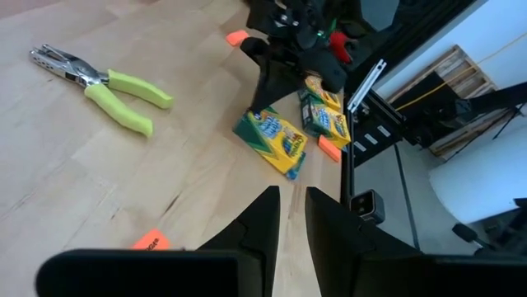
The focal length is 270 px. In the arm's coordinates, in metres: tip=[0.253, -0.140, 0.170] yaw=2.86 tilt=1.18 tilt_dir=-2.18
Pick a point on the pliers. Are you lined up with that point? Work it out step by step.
Pliers: at (104, 80)
Where the gripper would land, going straight down: (144, 288)
Error right in the picture: about -0.103 m
Error up in the picture: about 0.184 m
Picture right, in the arm's axes = (cos(yaw), sin(yaw)) = (cos(2.86), sin(2.86)) = (-0.961, 0.278)
Picture up, in the arm's axes = (-sin(yaw), cos(yaw)) = (-0.278, -0.961)
Move = error right * picture right + error up * picture up = -0.103 * (-0.961, 0.278) + 0.184 * (-0.278, -0.961) = (0.048, -0.205) m
Goal = tip + move = (0.253, -0.140) + (0.048, -0.205) = (0.301, -0.345) m
Length of the move = sqrt(0.048^2 + (-0.205)^2) = 0.211 m
Lined up (within 0.02 m)? 0.211 >= 0.02, so no
